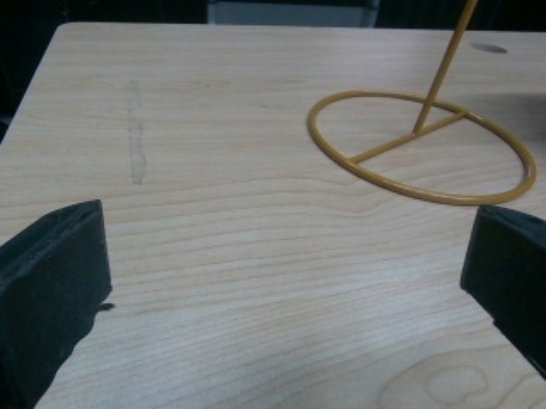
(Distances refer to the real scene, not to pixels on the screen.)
- measured distance the point at (46,38) to the point at (89,259): 1.455 m
- the point at (348,242) camera depth: 0.187 m
- sensor-to-point at (263,236) distance: 0.184 m
- farther item, the point at (89,259) vs the point at (289,213): the point at (289,213)
- nearest to cam (the point at (325,58)|the point at (46,38)): the point at (325,58)
- measured distance the point at (263,236) to the point at (289,213): 0.023 m
